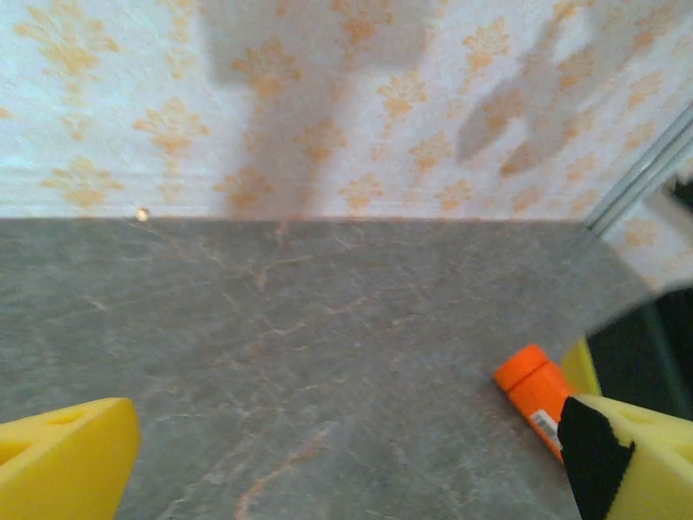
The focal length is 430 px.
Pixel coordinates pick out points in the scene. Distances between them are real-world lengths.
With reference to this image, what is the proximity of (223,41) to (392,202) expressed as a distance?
0.913ft

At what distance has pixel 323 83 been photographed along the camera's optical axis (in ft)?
1.274

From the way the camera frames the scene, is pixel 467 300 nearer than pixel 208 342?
No

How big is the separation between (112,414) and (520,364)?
0.368m

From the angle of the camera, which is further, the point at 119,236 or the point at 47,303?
the point at 119,236

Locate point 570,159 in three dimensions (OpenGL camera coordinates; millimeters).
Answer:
(331, 146, -611)

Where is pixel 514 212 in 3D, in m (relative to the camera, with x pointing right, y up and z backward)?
(0.269, 0.075, -0.657)

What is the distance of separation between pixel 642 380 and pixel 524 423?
0.217 metres

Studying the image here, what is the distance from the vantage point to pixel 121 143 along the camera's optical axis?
35.9 centimetres

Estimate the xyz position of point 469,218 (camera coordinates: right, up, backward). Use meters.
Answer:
(0.187, 0.062, -0.622)

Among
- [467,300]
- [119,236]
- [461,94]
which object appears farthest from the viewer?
[467,300]

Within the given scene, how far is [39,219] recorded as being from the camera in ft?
1.231

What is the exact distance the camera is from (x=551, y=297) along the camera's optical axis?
547mm

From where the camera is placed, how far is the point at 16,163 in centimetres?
33.8

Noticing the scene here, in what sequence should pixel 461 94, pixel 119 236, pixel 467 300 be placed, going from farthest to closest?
pixel 467 300, pixel 461 94, pixel 119 236

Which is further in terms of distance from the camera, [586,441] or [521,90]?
[521,90]

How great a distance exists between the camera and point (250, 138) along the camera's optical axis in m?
0.401

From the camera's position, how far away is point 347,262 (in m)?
0.466

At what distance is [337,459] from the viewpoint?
0.311 meters

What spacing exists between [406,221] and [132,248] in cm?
33.0

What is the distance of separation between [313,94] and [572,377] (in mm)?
311

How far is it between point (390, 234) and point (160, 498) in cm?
36.6

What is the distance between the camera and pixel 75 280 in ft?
1.130
